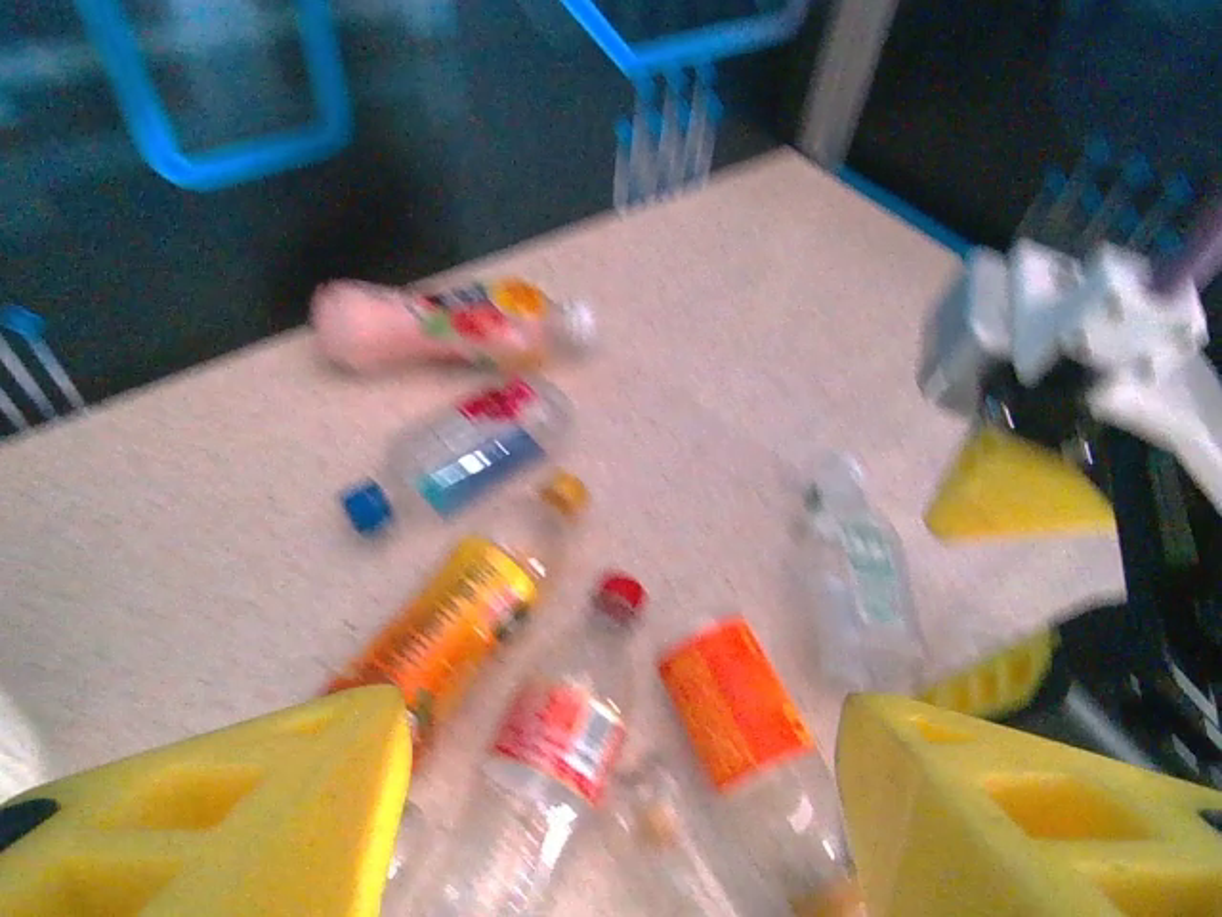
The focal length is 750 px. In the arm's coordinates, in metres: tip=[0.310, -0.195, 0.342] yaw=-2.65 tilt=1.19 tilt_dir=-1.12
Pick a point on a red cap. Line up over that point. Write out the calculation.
Red cap: pixel (617, 597)
Where the gripper would land: below the picture
Offset right in the picture ≈ 0.024 m
Offset up in the picture ≈ 0.185 m
Picture right, in the arm's axes = (cos(yaw), sin(yaw)) = (cos(-2.65), sin(-2.65)) = (-0.882, -0.472)
Picture up, in the arm's axes = (-sin(yaw), cos(yaw)) = (0.472, -0.882)
Move = offset right × picture right + offset up × picture up = 0.024 × (-0.882, -0.472) + 0.185 × (0.472, -0.882) = (0.066, -0.174) m
Goal = tip + move = (0.310, -0.195) + (0.066, -0.174) = (0.376, -0.369) m
Length of the move = √(0.066² + (-0.174)²) = 0.186 m
Lined up before moving (within 0.02 m)? 0.186 ≥ 0.02, so no
